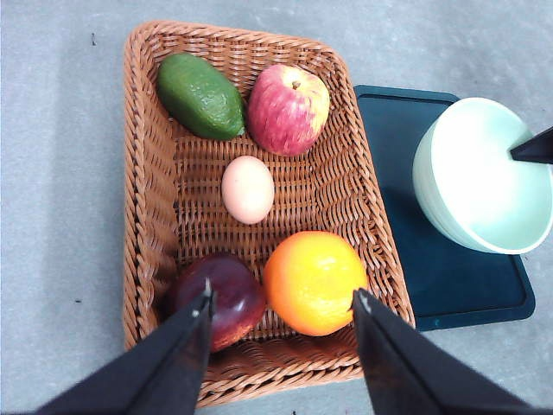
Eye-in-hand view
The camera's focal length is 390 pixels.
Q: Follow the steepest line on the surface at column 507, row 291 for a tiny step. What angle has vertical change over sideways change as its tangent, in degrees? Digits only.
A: 1
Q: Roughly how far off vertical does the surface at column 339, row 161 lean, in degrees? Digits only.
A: 26
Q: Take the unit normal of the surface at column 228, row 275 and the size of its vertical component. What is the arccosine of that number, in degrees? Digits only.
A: 8
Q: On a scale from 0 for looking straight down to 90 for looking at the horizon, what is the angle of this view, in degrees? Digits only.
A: 28
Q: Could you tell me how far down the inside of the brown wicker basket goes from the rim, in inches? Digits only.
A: 2.2
